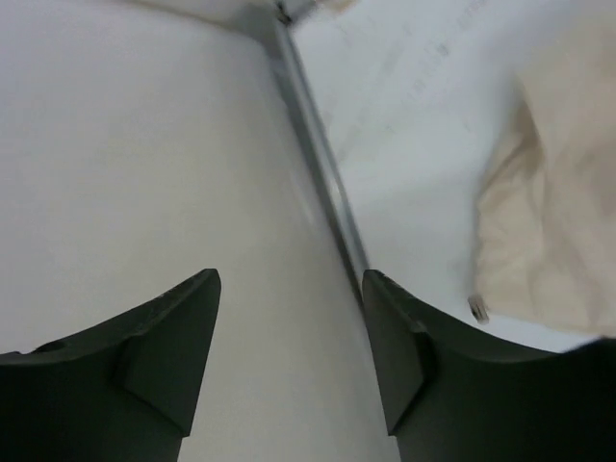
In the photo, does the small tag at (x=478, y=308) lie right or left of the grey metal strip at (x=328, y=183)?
right
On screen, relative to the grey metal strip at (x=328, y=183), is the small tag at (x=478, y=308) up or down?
down
